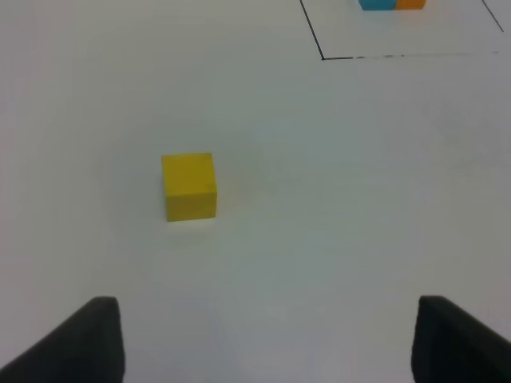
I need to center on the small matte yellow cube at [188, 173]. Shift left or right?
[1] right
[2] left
2

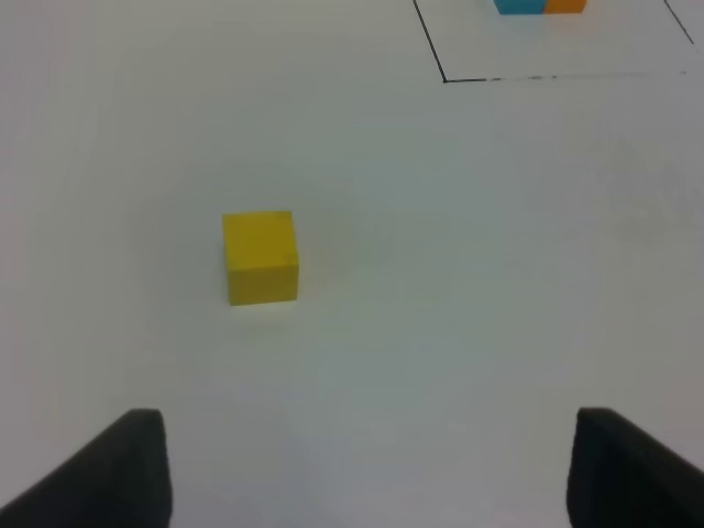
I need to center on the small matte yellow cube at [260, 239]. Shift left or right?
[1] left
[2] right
1

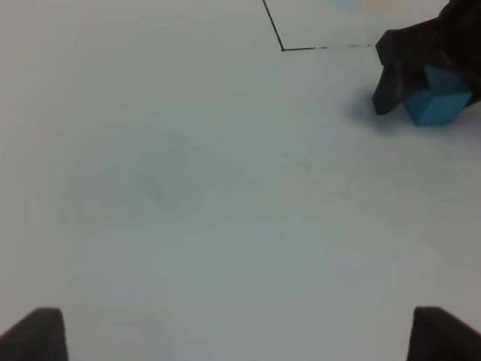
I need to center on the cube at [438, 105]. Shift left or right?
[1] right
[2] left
1

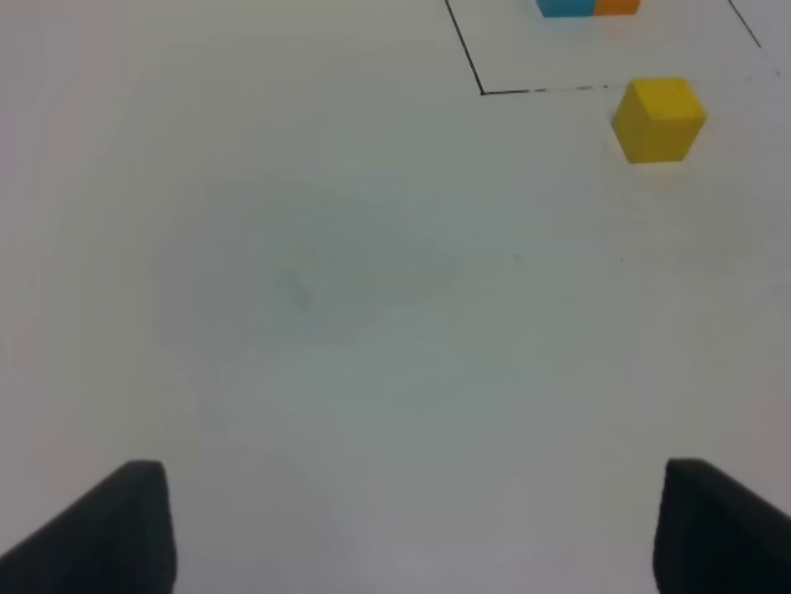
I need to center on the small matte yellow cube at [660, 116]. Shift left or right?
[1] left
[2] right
2

